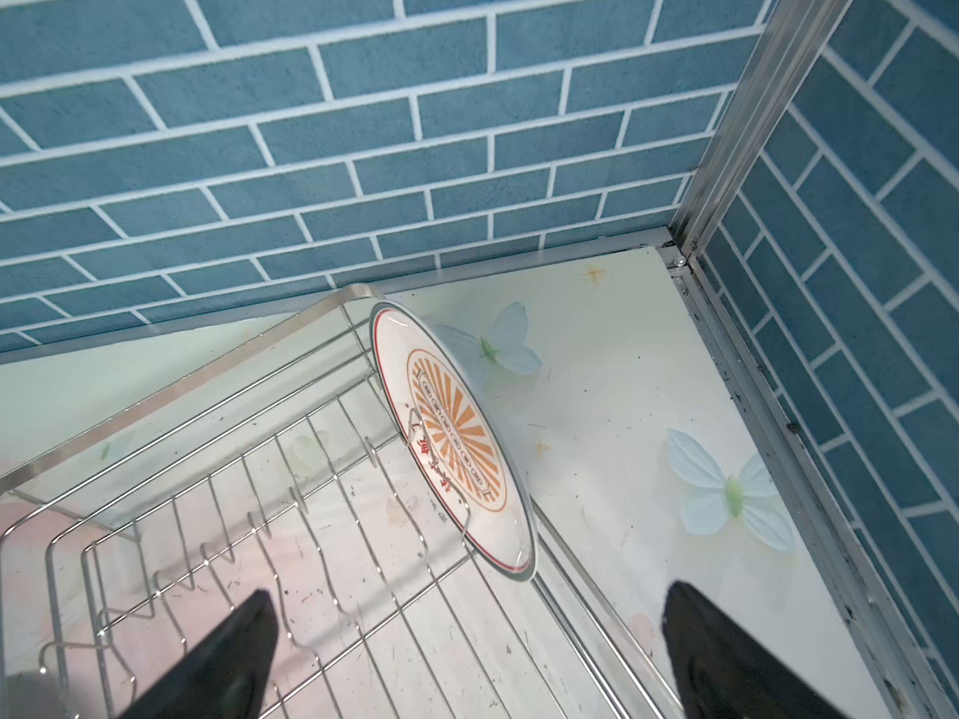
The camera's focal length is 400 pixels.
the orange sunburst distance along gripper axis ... 160mm
